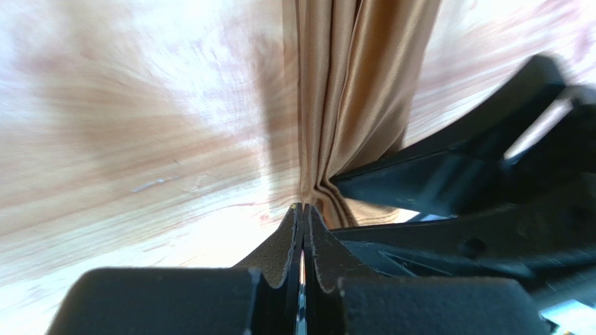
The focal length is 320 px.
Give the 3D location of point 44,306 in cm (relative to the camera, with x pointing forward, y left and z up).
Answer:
(13.2, 10.6, -5.8)

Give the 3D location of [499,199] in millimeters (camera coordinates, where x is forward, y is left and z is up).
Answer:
(149, -97, -16)

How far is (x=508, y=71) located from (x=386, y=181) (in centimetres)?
19.4

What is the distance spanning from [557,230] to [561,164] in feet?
0.129

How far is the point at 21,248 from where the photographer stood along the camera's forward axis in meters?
0.119

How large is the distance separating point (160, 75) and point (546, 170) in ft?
0.516

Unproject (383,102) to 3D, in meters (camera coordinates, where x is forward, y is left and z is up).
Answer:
(0.180, -0.049, 0.037)

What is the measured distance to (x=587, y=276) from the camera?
3.57 inches

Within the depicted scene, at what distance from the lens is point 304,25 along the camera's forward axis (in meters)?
0.146

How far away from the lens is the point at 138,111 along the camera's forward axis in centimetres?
12.2

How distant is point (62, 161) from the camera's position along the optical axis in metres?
0.115

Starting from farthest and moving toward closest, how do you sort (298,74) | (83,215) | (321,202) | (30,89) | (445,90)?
(445,90), (321,202), (298,74), (83,215), (30,89)

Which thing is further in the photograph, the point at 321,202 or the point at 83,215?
the point at 321,202

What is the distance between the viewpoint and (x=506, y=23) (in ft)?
0.793

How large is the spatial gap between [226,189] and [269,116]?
0.043 meters

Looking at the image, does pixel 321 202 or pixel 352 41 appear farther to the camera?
pixel 321 202

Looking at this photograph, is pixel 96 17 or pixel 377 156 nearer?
pixel 96 17

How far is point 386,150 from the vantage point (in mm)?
200

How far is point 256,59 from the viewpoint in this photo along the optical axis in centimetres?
14.1

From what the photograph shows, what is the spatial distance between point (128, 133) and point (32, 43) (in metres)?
0.039

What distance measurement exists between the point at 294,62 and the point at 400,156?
0.073 meters

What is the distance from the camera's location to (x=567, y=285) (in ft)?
0.312

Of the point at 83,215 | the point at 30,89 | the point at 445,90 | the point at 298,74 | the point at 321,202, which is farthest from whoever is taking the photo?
the point at 445,90
